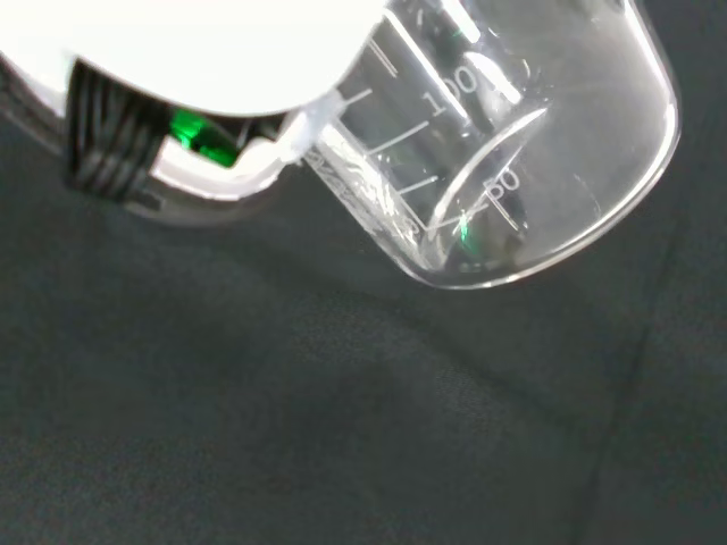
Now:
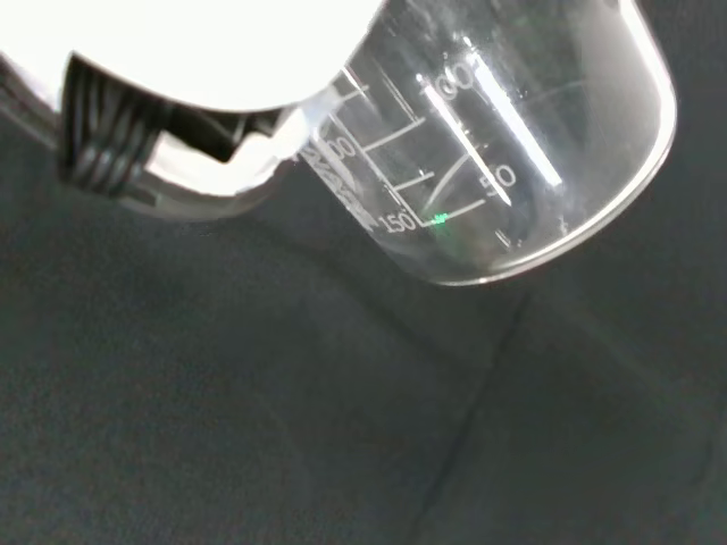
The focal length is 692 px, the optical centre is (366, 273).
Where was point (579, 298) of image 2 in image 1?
[707, 334]
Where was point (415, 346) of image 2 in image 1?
[514, 400]
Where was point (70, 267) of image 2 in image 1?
[134, 333]
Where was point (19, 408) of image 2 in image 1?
[89, 483]
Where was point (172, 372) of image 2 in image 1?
[245, 439]
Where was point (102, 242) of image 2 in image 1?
[164, 306]
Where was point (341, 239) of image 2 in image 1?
[414, 286]
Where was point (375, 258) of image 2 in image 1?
[454, 304]
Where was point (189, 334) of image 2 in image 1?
[259, 397]
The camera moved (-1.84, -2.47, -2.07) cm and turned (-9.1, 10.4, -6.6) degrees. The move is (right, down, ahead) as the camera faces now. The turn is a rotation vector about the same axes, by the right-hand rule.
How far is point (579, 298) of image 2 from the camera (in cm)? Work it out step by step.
Same point in image 1: (707, 334)
Lens distortion: small
Corrected for the turn = (707, 334) rotated by (9.1, -10.4, 6.6) degrees = (559, 253)
Shift in y = 253 − 298 = -45 px
Pixels from centre = 253 − 273 = -20 px
Depth = (focal length × move down − pixels from centre × move ahead) ÷ shift = (692 × (-2.47) − (-20) × (-2.07)) ÷ (-45) = (-1709.24 − 41.4) ÷ (-45) = -1750.64 ÷ (-45) = 38.9 cm
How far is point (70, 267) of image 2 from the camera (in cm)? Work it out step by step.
Same point in image 1: (134, 333)
Lens distortion: small
Corrected for the turn = (134, 333) rotated by (9.1, -10.4, 6.6) degrees = (-17, 186)
Shift in x = -17 − 70 = -87 px
Pixels from centre = -17 − 366 = -383 px
Depth = (focal length × move right − pixels from centre × move ahead) ÷ shift = (692 × (-1.84) − (-383) × (-2.07)) ÷ (-87) = (-1273.28 − 792.81) ÷ (-87) = -2066.09 ÷ (-87) = 23.7 cm
